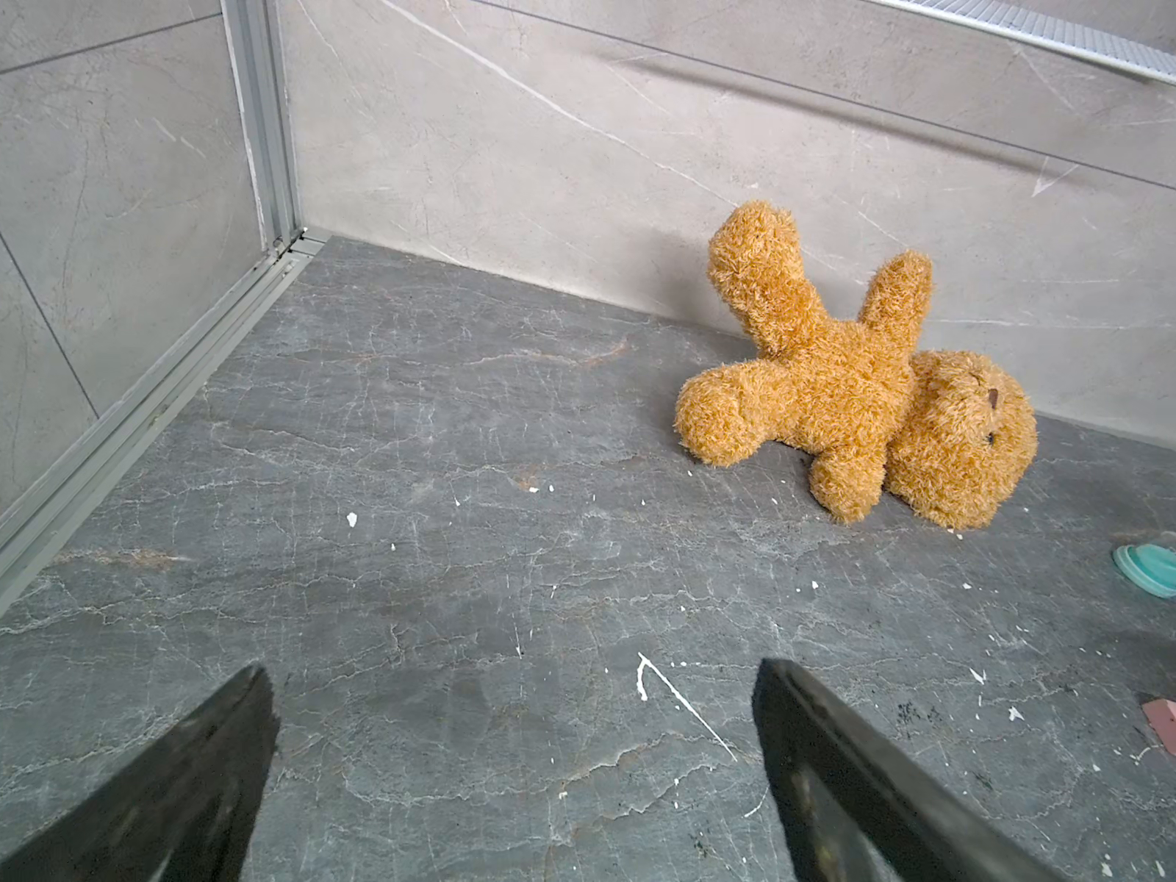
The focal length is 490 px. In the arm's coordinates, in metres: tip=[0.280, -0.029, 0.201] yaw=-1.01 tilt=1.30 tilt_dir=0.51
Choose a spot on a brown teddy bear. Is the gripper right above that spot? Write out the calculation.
Brown teddy bear: pixel (963, 445)
Spot straight below the gripper: (446, 863)
Offset right in the image ≈ 0.361 m
Offset up in the image ≈ 0.227 m
Image right, in the arm's axes = (cos(yaw), sin(yaw)) = (cos(-1.01), sin(-1.01)) = (0.532, -0.847)
Image up, in the arm's axes = (-sin(yaw), cos(yaw)) = (0.847, 0.532)
Move = offset right · image right + offset up · image up = 0.361 · (0.532, -0.847) + 0.227 · (0.847, 0.532) = (0.384, -0.185) m
Target = tip + move = (0.280, -0.029) + (0.384, -0.185) = (0.664, -0.214) m
Distance to move = √(0.384² + (-0.185)²) = 0.426 m
Lined up (within 0.02 m)? 0.426 ≥ 0.02, so no
